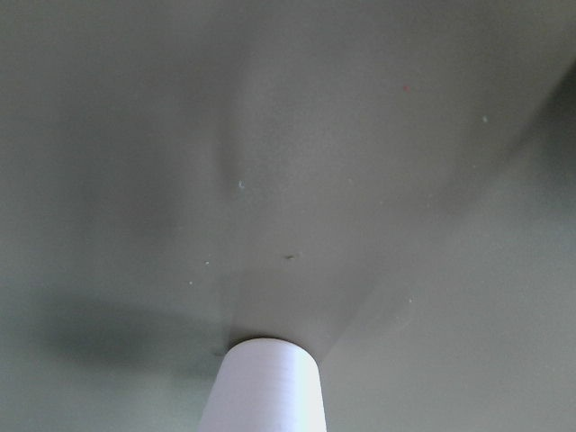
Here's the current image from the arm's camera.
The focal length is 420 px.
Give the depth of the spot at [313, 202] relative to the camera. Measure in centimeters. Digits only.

18.3

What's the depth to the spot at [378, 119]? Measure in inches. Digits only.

6.2

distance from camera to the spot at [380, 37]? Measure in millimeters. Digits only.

140

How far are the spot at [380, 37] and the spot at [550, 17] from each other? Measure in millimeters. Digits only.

54

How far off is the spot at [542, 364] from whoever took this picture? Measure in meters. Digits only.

0.240

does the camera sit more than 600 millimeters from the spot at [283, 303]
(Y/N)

N

